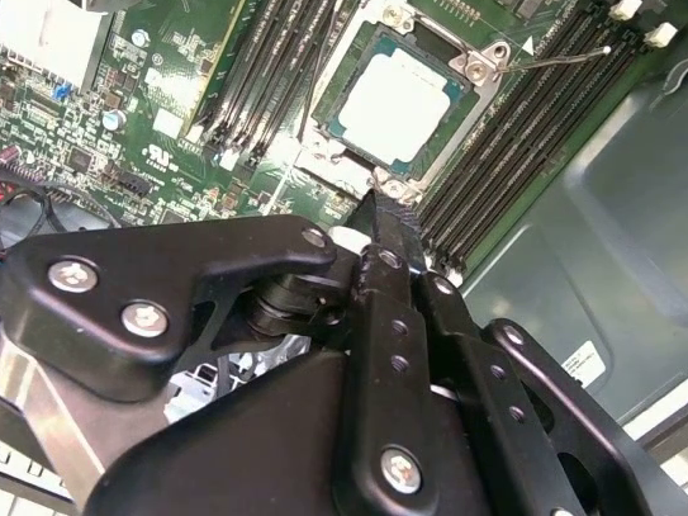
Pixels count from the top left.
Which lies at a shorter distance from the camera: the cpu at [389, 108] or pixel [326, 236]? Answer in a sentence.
Depth-wise, of the cpu at [389, 108] and pixel [326, 236], the nearer is pixel [326, 236].

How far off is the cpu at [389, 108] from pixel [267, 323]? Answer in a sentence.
In the real scene, pixel [267, 323] and the cpu at [389, 108] are separated by 0.16 meters, point to point.

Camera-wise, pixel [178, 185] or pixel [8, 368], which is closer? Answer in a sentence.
Of pixel [178, 185] and pixel [8, 368], nearest the camera position is pixel [8, 368].

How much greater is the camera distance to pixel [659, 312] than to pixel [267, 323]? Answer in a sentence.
The front-to-back separation from pixel [267, 323] back to pixel [659, 312] is 0.05 meters.

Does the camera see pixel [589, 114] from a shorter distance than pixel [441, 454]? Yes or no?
No.

